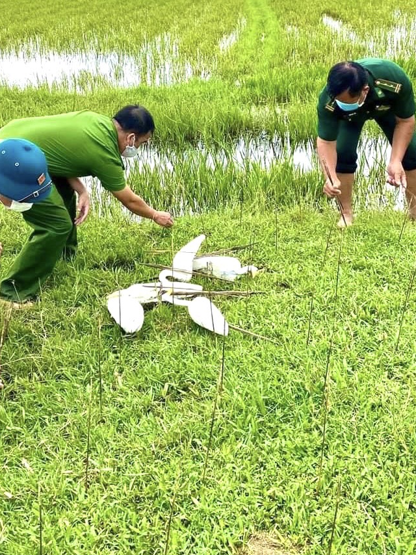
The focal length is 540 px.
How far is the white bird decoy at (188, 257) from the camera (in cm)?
331.4
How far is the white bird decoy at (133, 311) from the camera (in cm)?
292.8
